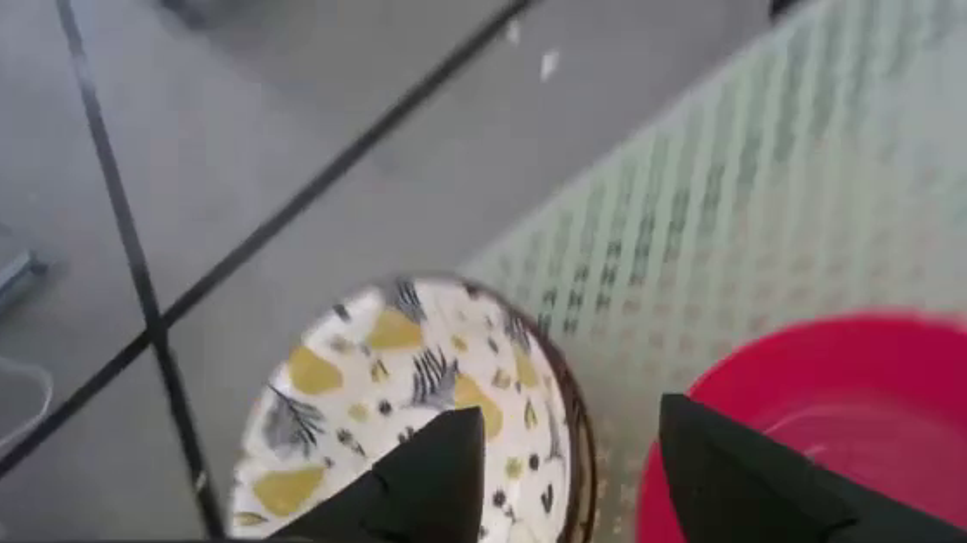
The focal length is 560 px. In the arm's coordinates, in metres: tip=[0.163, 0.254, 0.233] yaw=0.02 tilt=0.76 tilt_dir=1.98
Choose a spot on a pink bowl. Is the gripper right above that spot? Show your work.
Pink bowl: pixel (857, 431)
Where the gripper would land: (643, 461)
Error right in the picture ≈ 0.068 m
Error up in the picture ≈ 0.006 m
Picture right, in the arm's axes = (cos(yaw), sin(yaw)) = (cos(0.02), sin(0.02)) = (1.000, 0.020)
Picture up, in the arm's axes = (-sin(yaw), cos(yaw)) = (-0.020, 1.000)
Move = error right × picture right + error up × picture up = 0.068 × (1.000, 0.020) + 0.006 × (-0.020, 1.000) = (0.068, 0.007) m
Goal = tip + move = (0.163, 0.254) + (0.068, 0.007) = (0.231, 0.261) m
Distance to move = √(0.068² + 0.007²) = 0.068 m
Lined up (within 0.02 m)? 0.068 ≥ 0.02, so no
